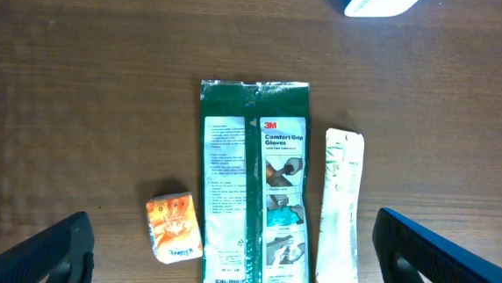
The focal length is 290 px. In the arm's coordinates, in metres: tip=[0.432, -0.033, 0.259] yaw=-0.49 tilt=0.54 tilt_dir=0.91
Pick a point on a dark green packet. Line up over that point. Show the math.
Dark green packet: pixel (254, 126)
Spot straight below the gripper: (212, 169)
Error right in the picture: about 0.053 m
Error up in the picture: about 0.054 m
Picture right, in the arm's axes = (cos(yaw), sin(yaw)) = (cos(-0.49), sin(-0.49)) = (0.882, -0.471)
Picture up, in the arm's axes = (-sin(yaw), cos(yaw)) = (0.471, 0.882)
Move = error right * picture right + error up * picture up = 0.053 * (0.882, -0.471) + 0.054 * (0.471, 0.882) = (0.072, 0.023) m
New position = tip + move = (0.432, -0.033) + (0.072, 0.023) = (0.504, -0.010) m
Length of the move = sqrt(0.072^2 + 0.023^2) = 0.076 m
Lined up already (within 0.02 m)? 0.076 >= 0.02, so no
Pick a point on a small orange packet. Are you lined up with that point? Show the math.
Small orange packet: pixel (175, 233)
Spot straight below the gripper: (212, 169)
Error right in the picture: about -0.043 m
Error up in the picture: about -0.073 m
Picture right, in the arm's axes = (cos(yaw), sin(yaw)) = (cos(-0.49), sin(-0.49)) = (0.882, -0.471)
Picture up, in the arm's axes = (-sin(yaw), cos(yaw)) = (0.471, 0.882)
Move = error right * picture right + error up * picture up = -0.043 * (0.882, -0.471) + (-0.073) * (0.471, 0.882) = (-0.072, -0.044) m
New position = tip + move = (0.432, -0.033) + (-0.072, -0.044) = (0.360, -0.077) m
Length of the move = sqrt((-0.072)^2 + (-0.044)^2) = 0.084 m
Lined up (within 0.02 m)? 0.084 >= 0.02, so no
